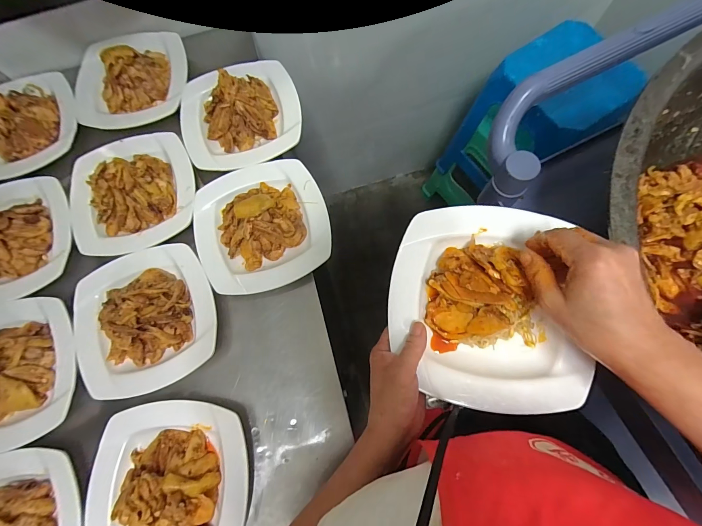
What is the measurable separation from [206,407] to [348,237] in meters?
0.900

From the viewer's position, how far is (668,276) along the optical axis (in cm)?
43.6

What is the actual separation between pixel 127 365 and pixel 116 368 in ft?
0.044

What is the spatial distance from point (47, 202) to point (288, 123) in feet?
1.299

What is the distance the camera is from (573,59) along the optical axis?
404 mm

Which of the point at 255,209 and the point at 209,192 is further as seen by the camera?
the point at 209,192

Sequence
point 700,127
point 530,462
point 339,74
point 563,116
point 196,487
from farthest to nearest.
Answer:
point 339,74, point 563,116, point 700,127, point 196,487, point 530,462

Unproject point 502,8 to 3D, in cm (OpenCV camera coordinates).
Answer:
(39.2, -66.0, 83.2)

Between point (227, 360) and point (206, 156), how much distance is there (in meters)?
0.320

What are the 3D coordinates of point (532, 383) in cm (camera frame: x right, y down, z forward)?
(18.6, 12.3, 32.9)

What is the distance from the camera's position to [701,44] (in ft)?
1.116

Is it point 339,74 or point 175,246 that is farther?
point 339,74

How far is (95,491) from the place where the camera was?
0.394 metres

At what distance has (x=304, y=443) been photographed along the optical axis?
1.416ft

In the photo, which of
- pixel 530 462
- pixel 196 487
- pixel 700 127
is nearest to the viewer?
pixel 530 462

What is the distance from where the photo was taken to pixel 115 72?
519mm

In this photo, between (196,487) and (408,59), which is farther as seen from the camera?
(408,59)

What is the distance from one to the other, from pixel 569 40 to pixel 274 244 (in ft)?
2.582

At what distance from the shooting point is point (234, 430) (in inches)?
16.21

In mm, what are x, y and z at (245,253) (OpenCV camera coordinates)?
(-159, -14, 482)

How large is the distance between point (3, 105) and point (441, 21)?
37.39 inches

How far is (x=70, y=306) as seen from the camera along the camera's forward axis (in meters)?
0.452

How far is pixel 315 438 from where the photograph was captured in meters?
0.433
